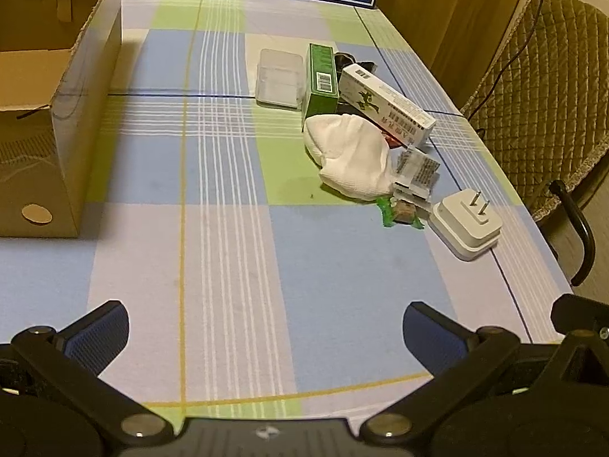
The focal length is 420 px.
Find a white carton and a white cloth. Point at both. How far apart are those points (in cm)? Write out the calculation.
White carton: pixel (391, 111), depth ≈ 46.4 cm
White cloth: pixel (350, 151), depth ≈ 39.4 cm
Difference across the image ≈ 8.6 cm
Depth difference = 46.4 - 39.4 = 7.0 cm
Total distance = √(difference across the image² + depth difference²) = √(8.6² + 7.0²) = 11.1 cm
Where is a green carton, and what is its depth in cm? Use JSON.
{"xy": [322, 95], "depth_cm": 42.6}
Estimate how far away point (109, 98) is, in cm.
45.7
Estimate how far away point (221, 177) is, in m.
0.40
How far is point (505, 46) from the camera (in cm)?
90.0
